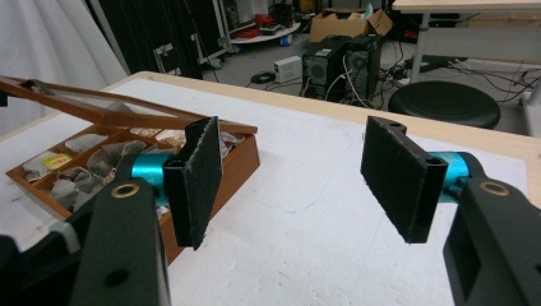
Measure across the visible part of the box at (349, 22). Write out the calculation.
Physical size ≈ 68.4 cm
Edges: (311, 26), (387, 19)
Size in pixels = √((387 − 311)² + (26 − 19)²) = 76 px
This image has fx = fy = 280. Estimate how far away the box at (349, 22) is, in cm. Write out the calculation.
Distance from the camera = focal length × physical size ÷ size in pixels = 280 × 68.4 ÷ 76 = 252.0 cm
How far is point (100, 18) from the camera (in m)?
1.632
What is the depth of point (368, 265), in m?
0.253
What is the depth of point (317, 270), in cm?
25.5
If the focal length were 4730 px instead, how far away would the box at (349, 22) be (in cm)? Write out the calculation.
Distance from the camera = focal length × physical size ÷ size in pixels = 4730 × 68.4 ÷ 76 = 4257.0 cm
